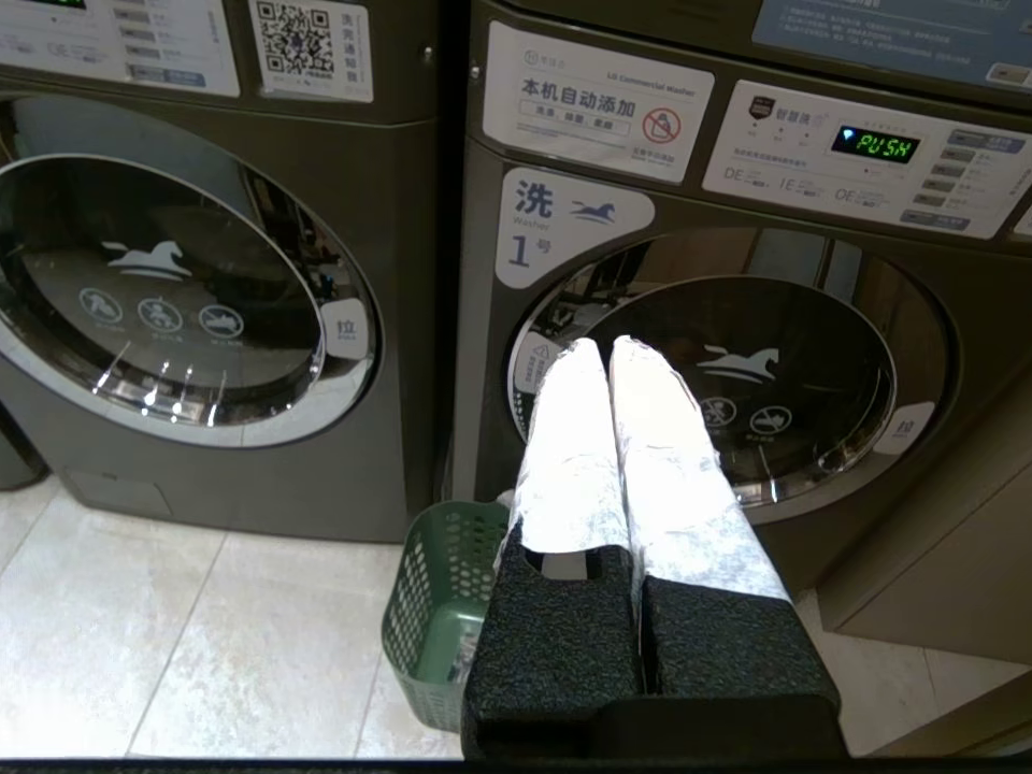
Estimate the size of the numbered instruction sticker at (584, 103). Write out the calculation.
Actual size ≈ 18.9 cm
Opposite edges: (487, 80), (698, 130)
Size in the image = √((698 − 487)² + (130 − 80)²) = 217 px
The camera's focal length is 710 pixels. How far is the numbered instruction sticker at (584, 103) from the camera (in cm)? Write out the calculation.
Depth = focal length × actual size ÷ size in the image = 710 × 18.9 ÷ 217 = 61.8 cm
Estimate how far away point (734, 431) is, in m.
0.942
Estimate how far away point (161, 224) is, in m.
0.784
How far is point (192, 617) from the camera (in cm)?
119.1
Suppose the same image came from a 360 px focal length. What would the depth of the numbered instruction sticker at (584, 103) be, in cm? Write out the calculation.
Depth = focal length × actual size ÷ size in the image = 360 × 18.9 ÷ 217 = 31.4 cm
